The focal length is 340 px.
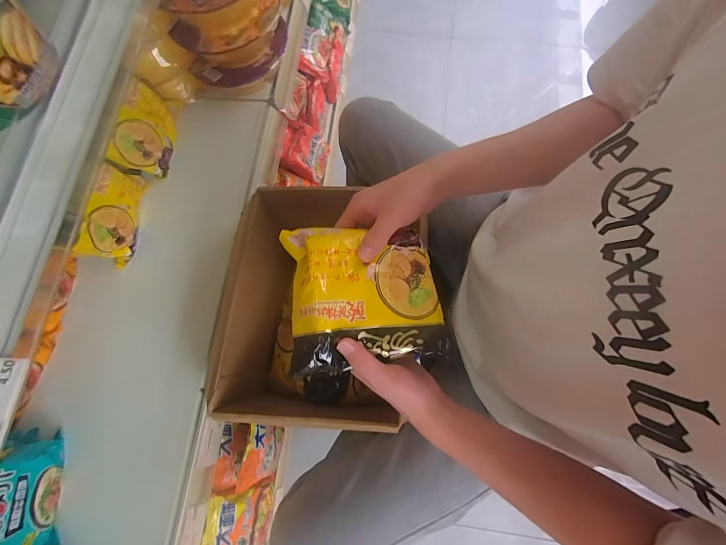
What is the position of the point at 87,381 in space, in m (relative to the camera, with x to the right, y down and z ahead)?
(-0.445, 0.175, 0.549)

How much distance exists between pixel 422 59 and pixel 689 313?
1416 millimetres

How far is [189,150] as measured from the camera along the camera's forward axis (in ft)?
2.091

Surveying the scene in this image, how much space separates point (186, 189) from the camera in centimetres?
63.0

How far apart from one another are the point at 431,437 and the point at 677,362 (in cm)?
20.3

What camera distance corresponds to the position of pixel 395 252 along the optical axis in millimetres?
343

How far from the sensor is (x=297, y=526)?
15.03 inches

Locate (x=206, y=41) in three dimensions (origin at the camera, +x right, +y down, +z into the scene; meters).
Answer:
(-0.251, -0.370, 0.547)

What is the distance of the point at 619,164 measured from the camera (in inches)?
8.66

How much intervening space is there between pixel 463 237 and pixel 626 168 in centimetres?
29.4

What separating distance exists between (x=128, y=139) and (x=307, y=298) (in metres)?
0.477

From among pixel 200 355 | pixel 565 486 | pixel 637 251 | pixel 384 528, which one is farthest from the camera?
pixel 200 355

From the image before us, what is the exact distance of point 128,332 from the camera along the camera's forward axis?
57.8 centimetres

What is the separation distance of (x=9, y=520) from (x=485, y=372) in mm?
621

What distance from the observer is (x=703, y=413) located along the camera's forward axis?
0.161 m

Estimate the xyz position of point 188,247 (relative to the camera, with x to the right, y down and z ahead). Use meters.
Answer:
(-0.313, -0.044, 0.611)

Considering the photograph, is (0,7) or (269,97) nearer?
(0,7)

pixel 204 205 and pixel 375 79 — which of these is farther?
pixel 375 79

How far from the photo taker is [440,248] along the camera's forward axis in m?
0.531

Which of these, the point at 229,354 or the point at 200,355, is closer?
the point at 229,354

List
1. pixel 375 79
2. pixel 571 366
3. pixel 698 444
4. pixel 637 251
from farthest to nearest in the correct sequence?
pixel 375 79, pixel 571 366, pixel 637 251, pixel 698 444

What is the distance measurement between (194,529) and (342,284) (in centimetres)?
47.6

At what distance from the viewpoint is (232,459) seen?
2.456 feet
